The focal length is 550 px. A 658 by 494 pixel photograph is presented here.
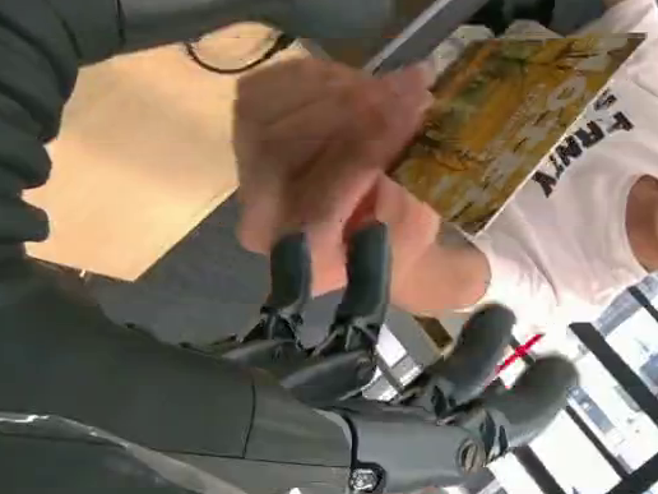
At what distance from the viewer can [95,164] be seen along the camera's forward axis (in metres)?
0.487

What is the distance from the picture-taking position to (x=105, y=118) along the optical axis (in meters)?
0.459

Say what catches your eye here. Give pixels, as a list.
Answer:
- card [510,123]

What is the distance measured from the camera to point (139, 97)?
460 millimetres

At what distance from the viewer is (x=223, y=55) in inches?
18.49

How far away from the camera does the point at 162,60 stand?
44.5cm

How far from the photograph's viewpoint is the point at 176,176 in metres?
0.549
